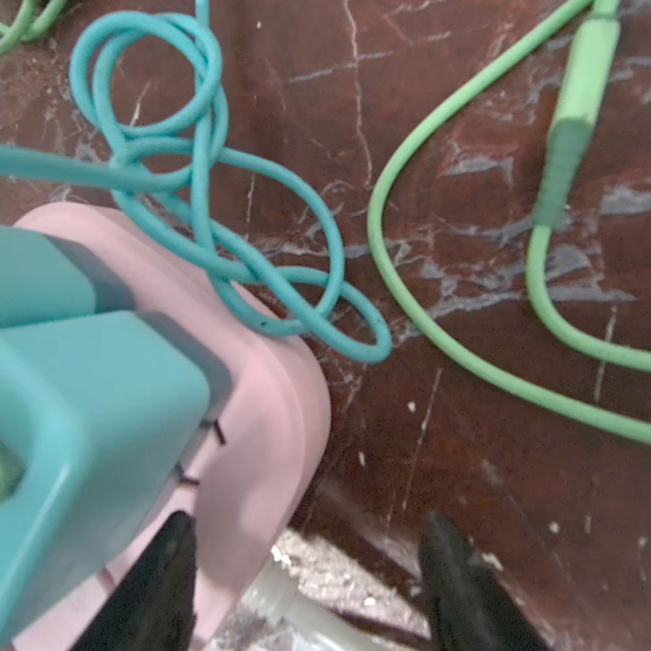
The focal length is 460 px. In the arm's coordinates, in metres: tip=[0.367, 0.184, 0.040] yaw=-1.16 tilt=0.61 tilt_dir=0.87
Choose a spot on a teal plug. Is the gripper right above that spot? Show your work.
Teal plug: at (86, 394)
Going straight down, the gripper lands at: (330, 480)
Error right in the image ≈ -0.019 m
Error up in the image ≈ 0.032 m
Image right, in the arm's axes = (cos(yaw), sin(yaw)) = (cos(-1.16), sin(-1.16)) = (0.399, -0.917)
Image up, in the arm's axes = (-sin(yaw), cos(yaw)) = (0.917, 0.399)
Move = error right × image right + error up × image up = -0.019 × (0.399, -0.917) + 0.032 × (0.917, 0.399) = (0.022, 0.030) m
Goal = tip + move = (0.367, 0.184) + (0.022, 0.030) = (0.389, 0.214) m
Distance to move = √(0.022² + 0.030²) = 0.037 m
Lined up (within 0.02 m)? 0.037 ≥ 0.02, so no
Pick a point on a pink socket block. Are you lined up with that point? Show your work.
Pink socket block: at (253, 473)
Going straight down, the gripper lands at: (330, 480)
Error right in the image ≈ -0.010 m
Error up in the image ≈ 0.010 m
Image right, in the arm's axes = (cos(yaw), sin(yaw)) = (cos(-1.16), sin(-1.16)) = (0.399, -0.917)
Image up, in the arm's axes = (-sin(yaw), cos(yaw)) = (0.917, 0.399)
Move = error right × image right + error up × image up = -0.010 × (0.399, -0.917) + 0.010 × (0.917, 0.399) = (0.005, 0.013) m
Goal = tip + move = (0.367, 0.184) + (0.005, 0.013) = (0.372, 0.197) m
Distance to move = √(0.005² + 0.013²) = 0.014 m
Lined up (within 0.02 m)? 0.014 < 0.02, so yes
